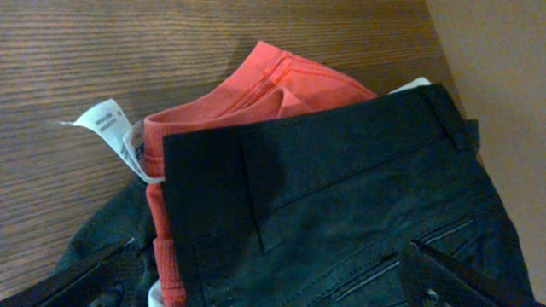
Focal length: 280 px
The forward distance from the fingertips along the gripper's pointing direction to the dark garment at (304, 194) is 4.6 cm.
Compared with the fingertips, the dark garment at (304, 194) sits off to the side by 1.7 cm right.
